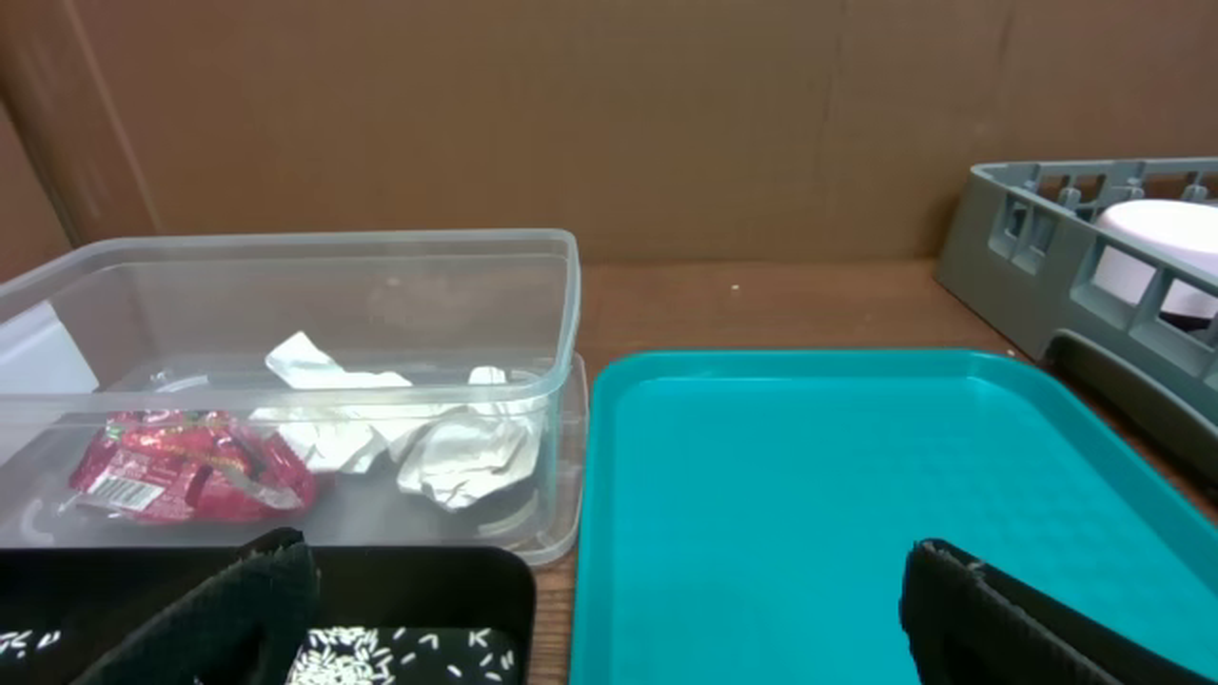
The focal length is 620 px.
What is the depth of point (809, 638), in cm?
26.2
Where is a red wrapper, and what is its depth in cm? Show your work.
Location: (176, 467)
Endpoints: (78, 467), (305, 467)
Size in pixels = 305 − 78 = 227 px
Real size ≈ 10.4 cm
Distance = focal length × real size ÷ size in pixels = 620 × 10.4 ÷ 227 = 28.4 cm
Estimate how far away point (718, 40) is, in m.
0.524
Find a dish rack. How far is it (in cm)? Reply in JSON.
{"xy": [1024, 246], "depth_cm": 47.2}
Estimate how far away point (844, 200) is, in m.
0.594
